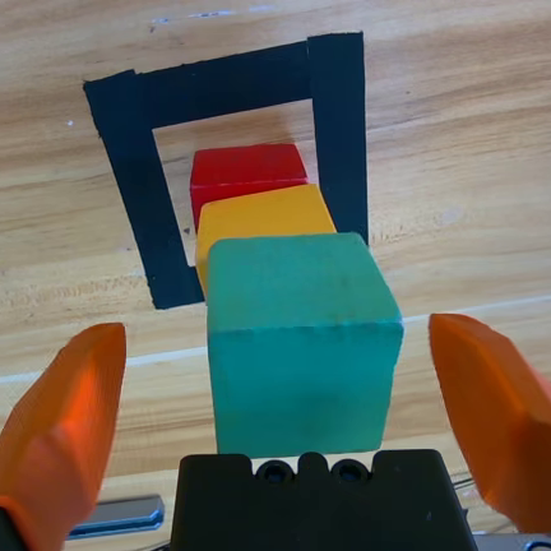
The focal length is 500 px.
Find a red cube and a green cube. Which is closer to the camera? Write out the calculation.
Red cube: pixel (236, 171), depth ≈ 17.5 cm
Green cube: pixel (306, 330), depth ≈ 10.1 cm
Depths: 10.1 < 17.5
Answer: green cube
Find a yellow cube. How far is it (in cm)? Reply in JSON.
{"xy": [292, 211], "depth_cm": 15.3}
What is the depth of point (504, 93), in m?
0.19
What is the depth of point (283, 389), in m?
0.11
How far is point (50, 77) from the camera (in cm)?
18.1
